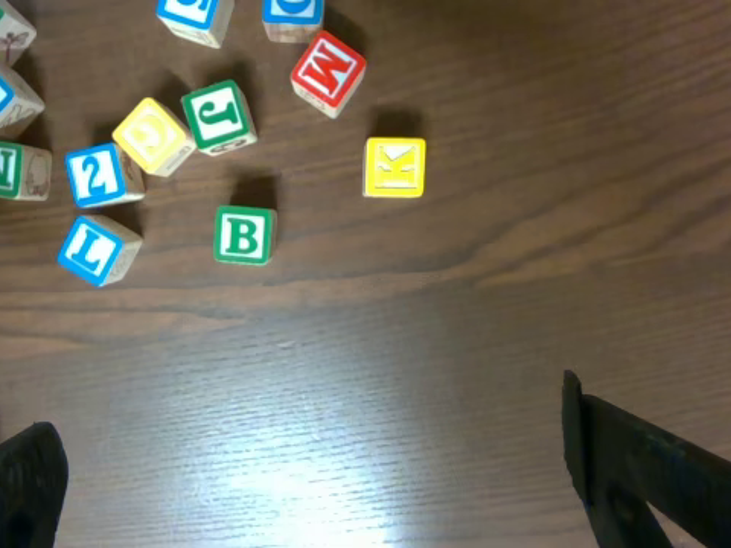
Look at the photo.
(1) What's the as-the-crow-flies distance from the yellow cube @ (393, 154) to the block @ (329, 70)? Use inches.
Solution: 2.1
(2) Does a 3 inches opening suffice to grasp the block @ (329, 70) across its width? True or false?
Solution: true
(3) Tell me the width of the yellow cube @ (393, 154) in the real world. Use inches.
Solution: 1.2
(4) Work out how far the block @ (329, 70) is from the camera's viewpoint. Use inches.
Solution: 10.1
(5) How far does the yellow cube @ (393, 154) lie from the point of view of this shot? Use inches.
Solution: 10.2
